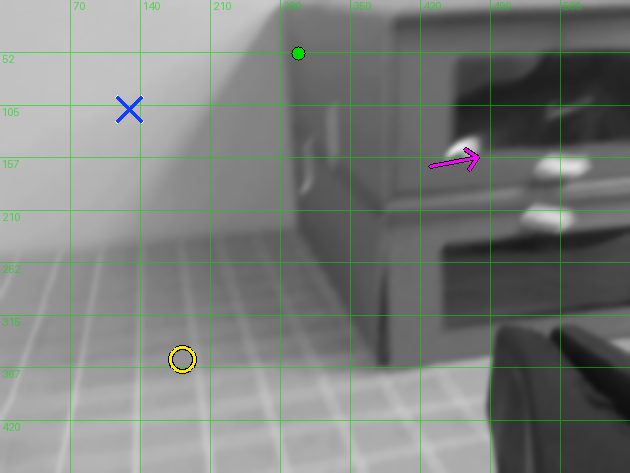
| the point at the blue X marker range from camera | 676 millimetres |
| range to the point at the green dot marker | 630 millimetres |
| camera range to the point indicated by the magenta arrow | 433 millimetres |
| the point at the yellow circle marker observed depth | 508 millimetres |
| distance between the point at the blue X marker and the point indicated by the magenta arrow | 415 millimetres |
